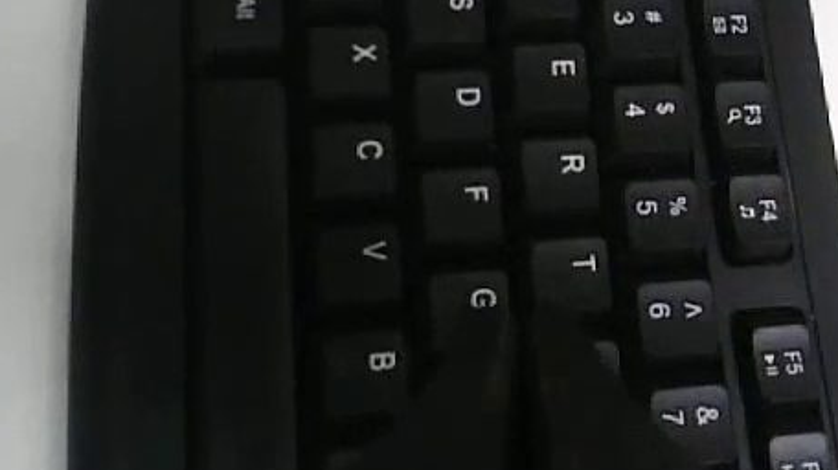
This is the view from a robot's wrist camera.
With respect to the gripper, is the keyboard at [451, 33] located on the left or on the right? left
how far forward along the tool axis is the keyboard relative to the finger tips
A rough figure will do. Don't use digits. seven centimetres
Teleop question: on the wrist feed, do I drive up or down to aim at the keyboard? up
